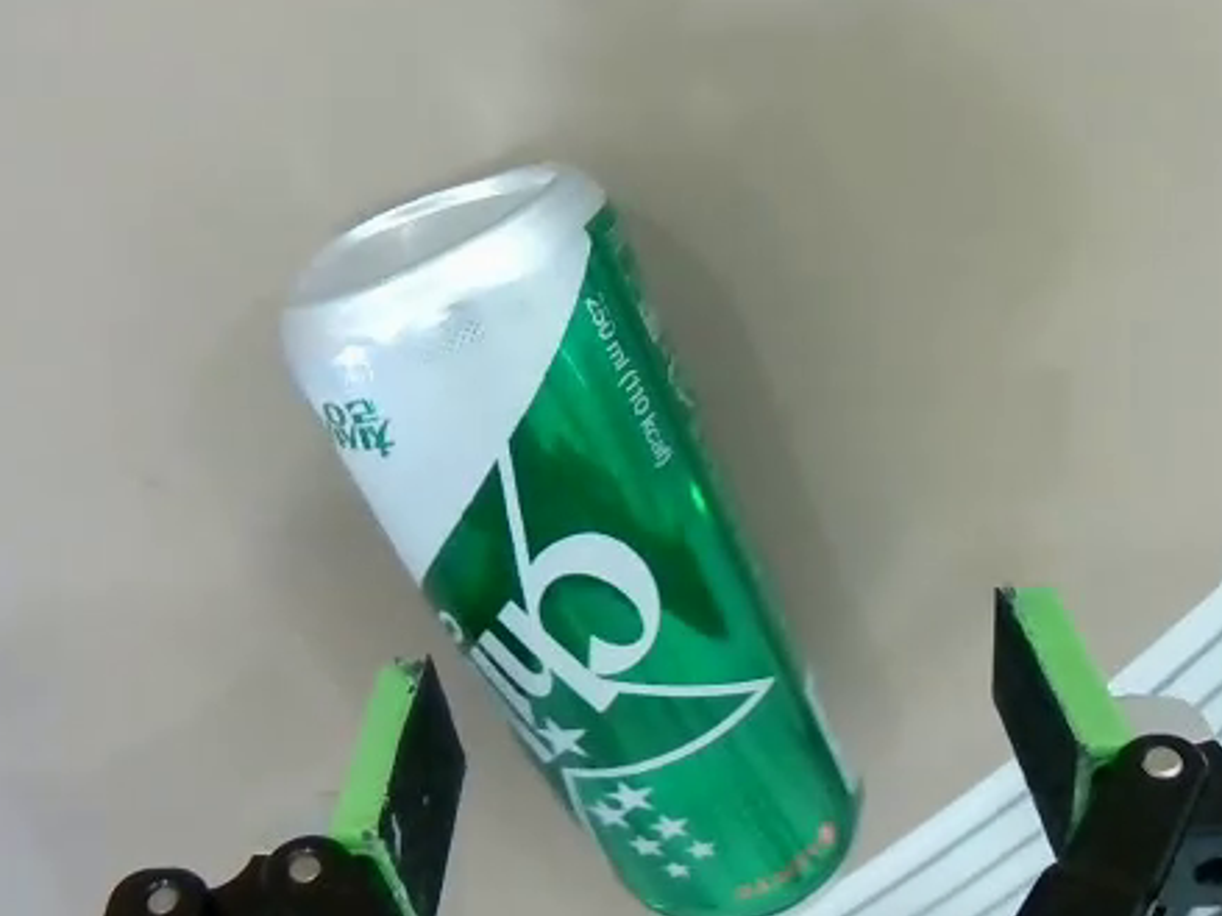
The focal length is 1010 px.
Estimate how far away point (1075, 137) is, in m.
0.18
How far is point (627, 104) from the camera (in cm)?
16.7
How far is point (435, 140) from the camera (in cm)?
16.3
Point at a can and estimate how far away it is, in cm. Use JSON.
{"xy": [588, 555], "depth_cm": 13.4}
